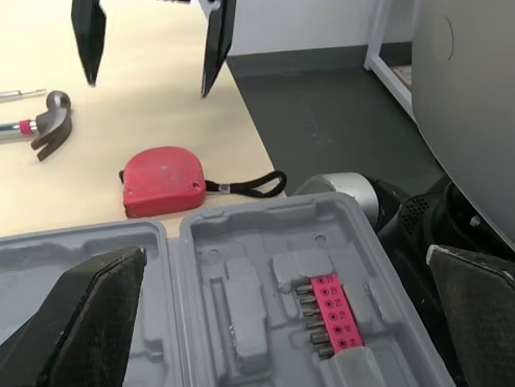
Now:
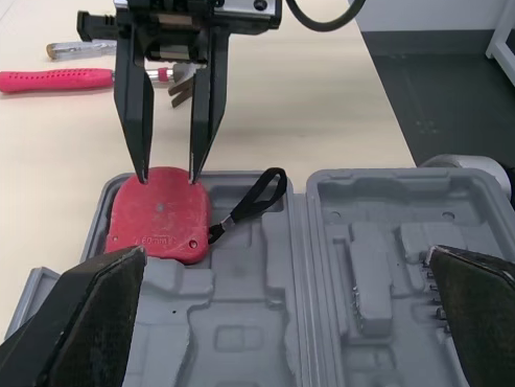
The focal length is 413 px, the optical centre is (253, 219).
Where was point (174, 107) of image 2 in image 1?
[41, 160]
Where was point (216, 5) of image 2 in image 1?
moved
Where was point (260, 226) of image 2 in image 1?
hidden
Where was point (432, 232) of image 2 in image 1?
[301, 260]
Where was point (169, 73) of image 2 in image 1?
[32, 125]
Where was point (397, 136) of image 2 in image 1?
[268, 166]
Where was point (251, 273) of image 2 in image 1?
hidden
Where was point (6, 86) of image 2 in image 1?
out of view
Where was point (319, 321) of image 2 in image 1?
[197, 368]
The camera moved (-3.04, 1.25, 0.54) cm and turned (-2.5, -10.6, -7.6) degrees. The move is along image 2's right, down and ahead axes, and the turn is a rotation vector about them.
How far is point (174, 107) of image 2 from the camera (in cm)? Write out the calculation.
Same point in image 1: (41, 160)
Lens distortion: small
With the camera's turn undone = (41, 160) rotated by (2.5, 10.6, 7.6) degrees = (139, 125)
Shift in x = 139 - 174 = -35 px
Pixels from centre = 139 - 253 = -114 px
Depth = (focal length · move right - pixels from centre · move ahead) / shift = (413 · (-3.04) - (-114) · 0.54) / (-35) = (-1255.52 - (-61.56)) / (-35) = -1193.96 / (-35) = 34.1 cm
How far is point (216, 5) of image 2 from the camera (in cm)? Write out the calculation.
Same point in image 1: it moved, so can't triangulate
Depth by eye ≈ 18.0 cm
